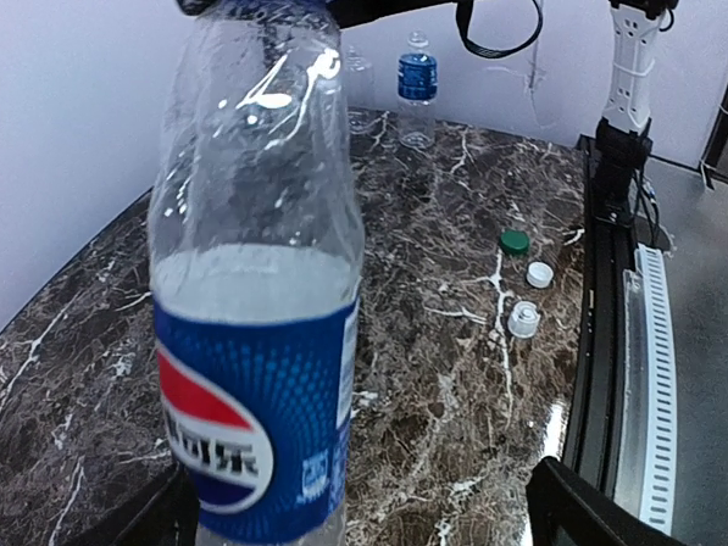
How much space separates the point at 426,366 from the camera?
1.339 ft

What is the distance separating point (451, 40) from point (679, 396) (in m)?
0.749

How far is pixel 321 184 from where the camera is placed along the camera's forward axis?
0.088 m

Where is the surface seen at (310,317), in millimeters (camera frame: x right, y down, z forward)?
(-11, 10, 89)

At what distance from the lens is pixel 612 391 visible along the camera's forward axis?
367 mm

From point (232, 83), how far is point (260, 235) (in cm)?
3.3

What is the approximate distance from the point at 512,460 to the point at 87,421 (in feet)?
1.405

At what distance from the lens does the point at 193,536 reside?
0.090 metres

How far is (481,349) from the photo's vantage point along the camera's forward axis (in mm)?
419

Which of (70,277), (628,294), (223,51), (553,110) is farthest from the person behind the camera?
(553,110)

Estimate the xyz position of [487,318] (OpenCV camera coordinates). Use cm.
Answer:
(13.6, 5.0, 44.6)

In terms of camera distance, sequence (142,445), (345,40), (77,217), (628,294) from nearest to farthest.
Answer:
(142,445), (628,294), (77,217), (345,40)

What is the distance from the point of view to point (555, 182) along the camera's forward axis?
0.638 m

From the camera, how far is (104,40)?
508 millimetres

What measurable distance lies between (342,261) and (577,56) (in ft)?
2.718

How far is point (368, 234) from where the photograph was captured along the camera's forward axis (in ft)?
1.821

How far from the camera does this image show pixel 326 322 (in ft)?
0.301

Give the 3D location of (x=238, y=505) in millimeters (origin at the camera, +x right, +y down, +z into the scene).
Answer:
(-34, 64, 100)

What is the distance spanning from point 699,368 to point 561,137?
588 millimetres

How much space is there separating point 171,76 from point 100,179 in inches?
9.48

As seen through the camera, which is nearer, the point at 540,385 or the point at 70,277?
the point at 540,385

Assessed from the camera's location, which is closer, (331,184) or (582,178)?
(331,184)
